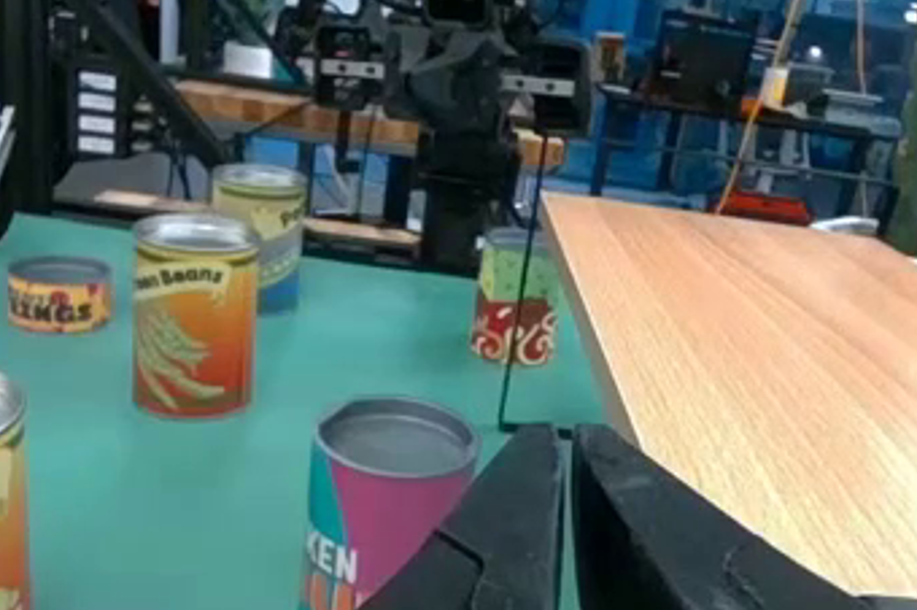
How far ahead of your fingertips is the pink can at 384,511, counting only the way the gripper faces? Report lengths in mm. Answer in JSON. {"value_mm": 163}
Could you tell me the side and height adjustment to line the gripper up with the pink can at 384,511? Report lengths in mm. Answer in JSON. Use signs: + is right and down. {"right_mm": -50, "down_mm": 110}
